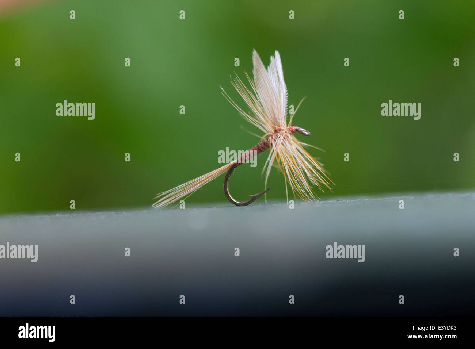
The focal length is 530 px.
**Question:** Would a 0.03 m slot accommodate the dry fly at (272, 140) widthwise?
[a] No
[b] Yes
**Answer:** [b]

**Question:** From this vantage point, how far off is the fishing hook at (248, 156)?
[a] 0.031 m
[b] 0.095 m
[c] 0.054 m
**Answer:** [c]

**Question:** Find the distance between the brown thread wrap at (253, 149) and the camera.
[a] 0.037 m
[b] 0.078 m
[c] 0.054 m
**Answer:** [c]

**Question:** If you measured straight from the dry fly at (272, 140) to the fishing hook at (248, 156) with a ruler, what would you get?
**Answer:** 0.003 m.

